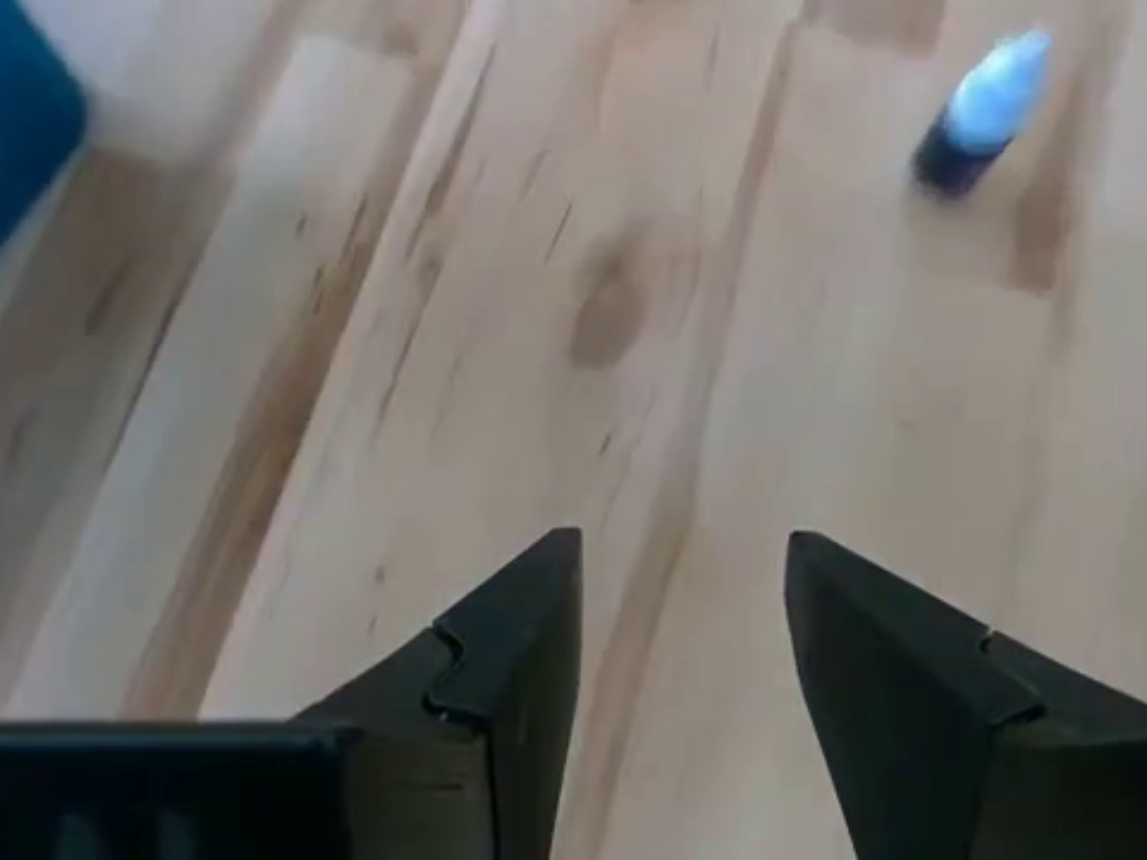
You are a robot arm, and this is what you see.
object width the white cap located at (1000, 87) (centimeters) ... 1.6
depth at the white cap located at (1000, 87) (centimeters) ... 17.3
